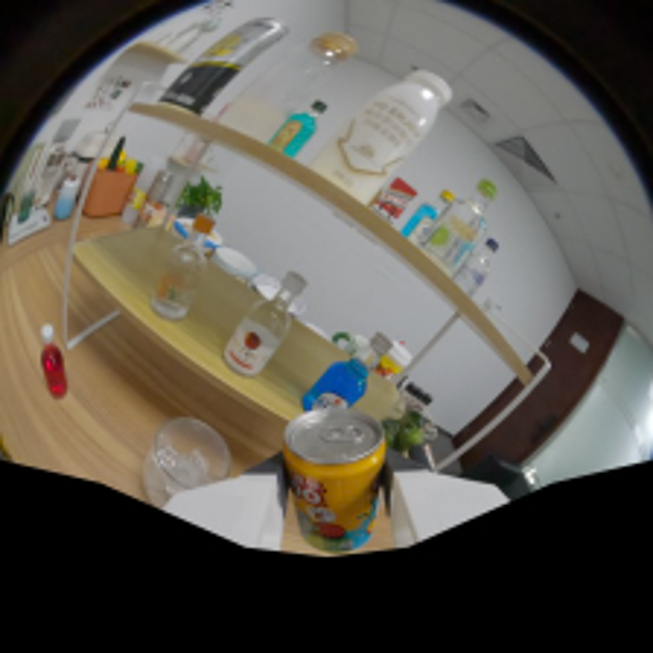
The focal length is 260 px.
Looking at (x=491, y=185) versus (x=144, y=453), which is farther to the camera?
(x=144, y=453)

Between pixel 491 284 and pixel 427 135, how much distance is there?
1.413 metres

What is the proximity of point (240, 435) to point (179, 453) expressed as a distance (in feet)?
0.496

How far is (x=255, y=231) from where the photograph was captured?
6.081 feet

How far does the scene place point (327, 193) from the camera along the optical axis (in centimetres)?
13.6

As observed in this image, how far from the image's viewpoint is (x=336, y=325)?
2.150m

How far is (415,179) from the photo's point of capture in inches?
64.65

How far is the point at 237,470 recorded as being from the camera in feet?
0.936

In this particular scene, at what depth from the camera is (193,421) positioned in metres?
0.168

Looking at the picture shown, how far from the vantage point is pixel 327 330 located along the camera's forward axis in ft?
7.128

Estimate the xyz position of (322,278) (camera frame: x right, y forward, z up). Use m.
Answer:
(-0.036, 1.994, 0.396)

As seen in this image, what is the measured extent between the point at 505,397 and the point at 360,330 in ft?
6.161

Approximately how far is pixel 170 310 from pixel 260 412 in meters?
0.120

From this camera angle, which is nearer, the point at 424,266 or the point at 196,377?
the point at 424,266

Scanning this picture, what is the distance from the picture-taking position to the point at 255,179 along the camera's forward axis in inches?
66.18

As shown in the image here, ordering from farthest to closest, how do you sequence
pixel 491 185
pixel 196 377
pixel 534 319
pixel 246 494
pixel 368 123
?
1. pixel 534 319
2. pixel 196 377
3. pixel 491 185
4. pixel 368 123
5. pixel 246 494

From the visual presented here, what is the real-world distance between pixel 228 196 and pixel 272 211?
399 mm

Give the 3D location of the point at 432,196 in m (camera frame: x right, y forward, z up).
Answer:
(0.836, 1.687, 1.037)

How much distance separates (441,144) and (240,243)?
186.0cm

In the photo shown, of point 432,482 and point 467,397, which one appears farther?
point 467,397

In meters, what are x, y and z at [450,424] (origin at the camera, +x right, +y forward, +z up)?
(1.454, 2.595, -1.129)

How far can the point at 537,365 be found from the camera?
200.4 centimetres

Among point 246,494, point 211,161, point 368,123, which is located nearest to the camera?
point 246,494
